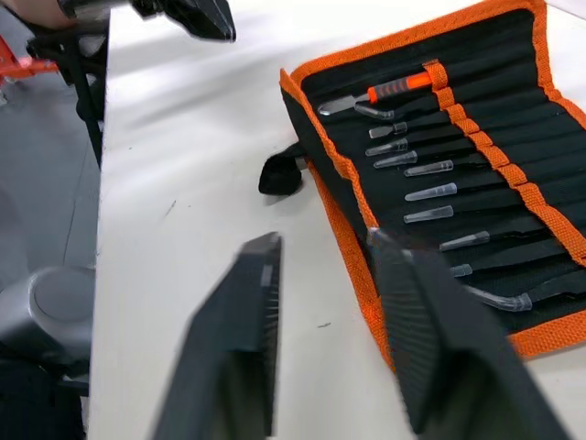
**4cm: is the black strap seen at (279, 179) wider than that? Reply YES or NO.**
NO

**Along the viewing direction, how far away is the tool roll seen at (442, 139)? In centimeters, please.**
about 21cm

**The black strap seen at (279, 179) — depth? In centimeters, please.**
about 20cm

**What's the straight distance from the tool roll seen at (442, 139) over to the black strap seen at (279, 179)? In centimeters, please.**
about 10cm

